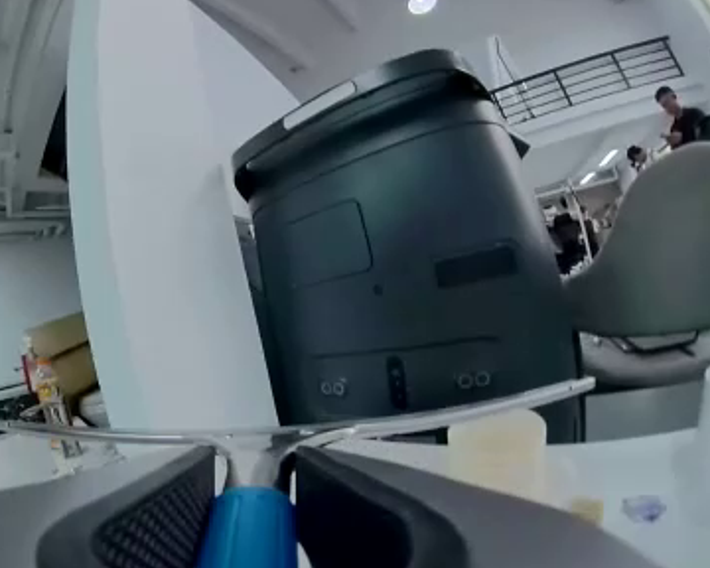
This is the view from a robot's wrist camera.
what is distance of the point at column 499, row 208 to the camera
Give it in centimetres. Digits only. 43.4
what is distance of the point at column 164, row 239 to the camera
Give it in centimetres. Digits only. 36.6
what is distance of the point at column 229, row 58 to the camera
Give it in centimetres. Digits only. 203.1
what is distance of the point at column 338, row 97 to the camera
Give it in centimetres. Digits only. 41.7
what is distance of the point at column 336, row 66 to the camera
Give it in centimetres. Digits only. 533.6
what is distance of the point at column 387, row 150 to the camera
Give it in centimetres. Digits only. 46.6
